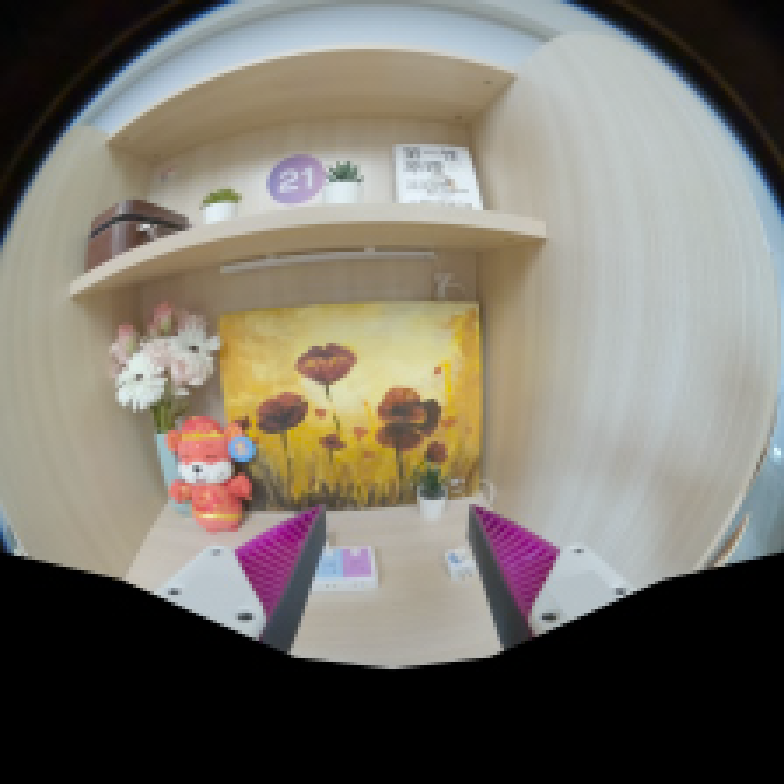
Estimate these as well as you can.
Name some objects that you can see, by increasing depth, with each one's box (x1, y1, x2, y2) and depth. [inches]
- potted plant: [203, 189, 242, 224]; 13.2 in
- potted plant: [322, 161, 364, 203]; 13.8 in
- flower bouquet: [108, 301, 220, 434]; 16.1 in
- small white box: [444, 546, 476, 581]; 16.4 in
- white book: [392, 144, 483, 210]; 18.1 in
- red mouse figurine: [168, 416, 256, 532]; 18.4 in
- purple round sign: [266, 154, 326, 203]; 18.6 in
- light blue vase: [154, 434, 192, 514]; 18.8 in
- potted plant: [413, 441, 448, 522]; 21.7 in
- yellow poppy painting: [220, 301, 483, 511]; 21.8 in

